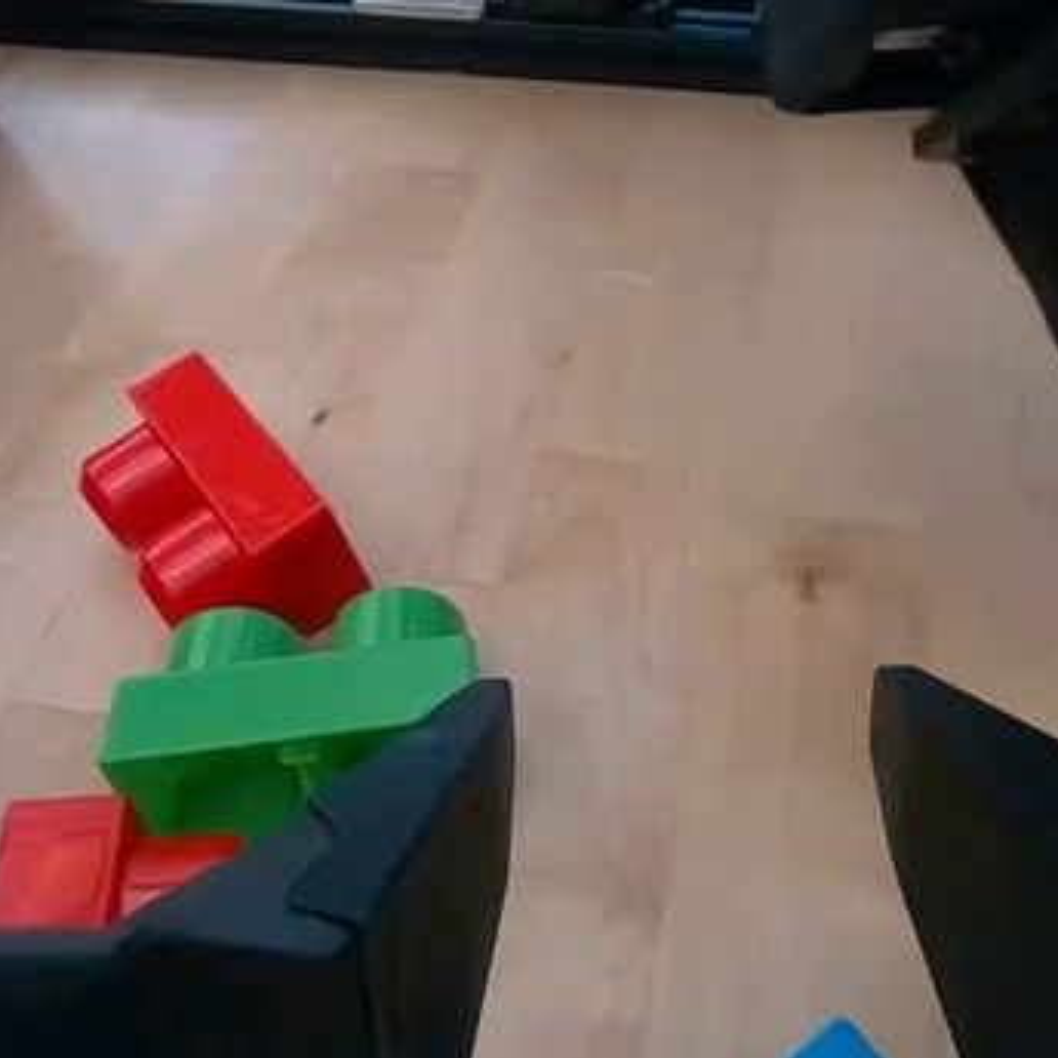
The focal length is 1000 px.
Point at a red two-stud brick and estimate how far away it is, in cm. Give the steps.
Location: (198, 493)
Endpoints: (140, 576), (287, 459)
Size in the image = sqrt((287 - 140)^2 + (576 - 459)^2) = 188 px
Actual size: about 3.7 cm
Depth = focal length * actual size / size in the image = 1000 * 3.7 / 188 = 19.7 cm
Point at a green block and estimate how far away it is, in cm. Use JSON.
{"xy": [241, 727], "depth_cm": 16.6}
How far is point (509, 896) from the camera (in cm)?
17.8
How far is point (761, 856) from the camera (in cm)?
18.1
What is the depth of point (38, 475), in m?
0.248
